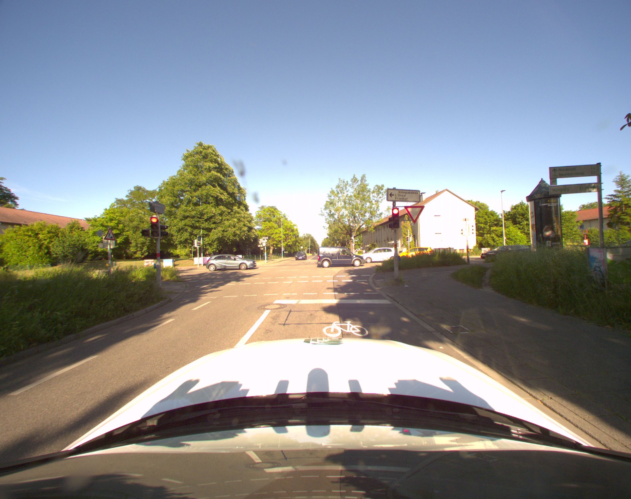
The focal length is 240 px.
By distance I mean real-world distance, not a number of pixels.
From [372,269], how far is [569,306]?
11685mm

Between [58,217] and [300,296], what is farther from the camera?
[58,217]

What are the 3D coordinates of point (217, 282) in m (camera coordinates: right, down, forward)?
(-5.40, 1.78, 12.39)

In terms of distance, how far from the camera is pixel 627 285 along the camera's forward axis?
4031 millimetres

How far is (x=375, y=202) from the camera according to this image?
3705 cm

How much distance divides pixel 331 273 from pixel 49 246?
41073 millimetres

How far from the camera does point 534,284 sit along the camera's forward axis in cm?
581

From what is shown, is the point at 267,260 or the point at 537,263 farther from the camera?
the point at 267,260

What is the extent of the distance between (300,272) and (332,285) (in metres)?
6.34

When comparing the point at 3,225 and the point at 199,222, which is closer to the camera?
the point at 199,222

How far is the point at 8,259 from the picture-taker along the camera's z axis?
29.7 metres

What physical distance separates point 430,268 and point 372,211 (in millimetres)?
23289

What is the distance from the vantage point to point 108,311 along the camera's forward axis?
5636mm

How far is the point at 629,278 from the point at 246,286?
35.4ft

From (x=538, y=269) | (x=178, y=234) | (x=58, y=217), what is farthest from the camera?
(x=58, y=217)

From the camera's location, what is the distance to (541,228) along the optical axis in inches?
611

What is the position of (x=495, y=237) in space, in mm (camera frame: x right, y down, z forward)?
(25406, -1570, 34196)

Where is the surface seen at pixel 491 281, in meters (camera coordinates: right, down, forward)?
(5.26, 1.01, 7.25)

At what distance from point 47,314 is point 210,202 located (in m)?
28.7

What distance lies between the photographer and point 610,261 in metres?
4.90

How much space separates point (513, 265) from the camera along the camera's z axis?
22.5ft

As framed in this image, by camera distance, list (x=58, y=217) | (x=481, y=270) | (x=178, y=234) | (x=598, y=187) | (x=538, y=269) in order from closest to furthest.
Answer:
(x=598, y=187)
(x=538, y=269)
(x=481, y=270)
(x=178, y=234)
(x=58, y=217)

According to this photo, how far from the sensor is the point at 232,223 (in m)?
29.0
